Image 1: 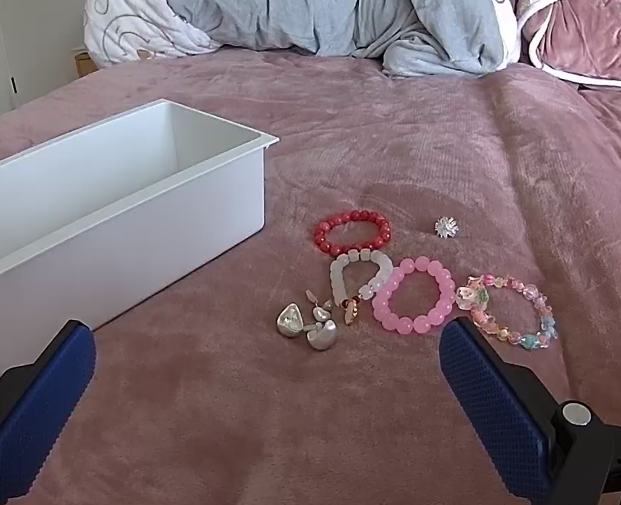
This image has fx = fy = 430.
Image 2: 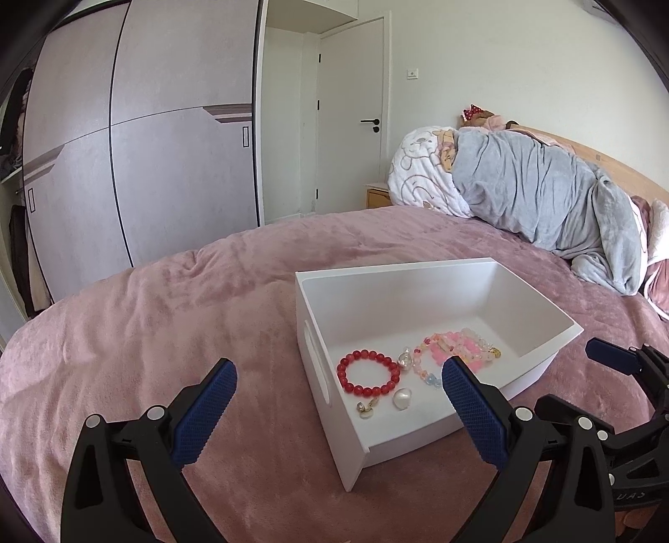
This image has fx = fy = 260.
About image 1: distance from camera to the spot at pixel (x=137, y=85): 0.777 metres
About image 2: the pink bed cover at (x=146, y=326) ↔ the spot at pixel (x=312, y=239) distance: 0.350 metres
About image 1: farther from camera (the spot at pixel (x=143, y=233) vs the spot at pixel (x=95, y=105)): the spot at pixel (x=95, y=105)
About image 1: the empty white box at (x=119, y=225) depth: 0.274 metres
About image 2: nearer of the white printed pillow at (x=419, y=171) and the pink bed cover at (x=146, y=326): the pink bed cover
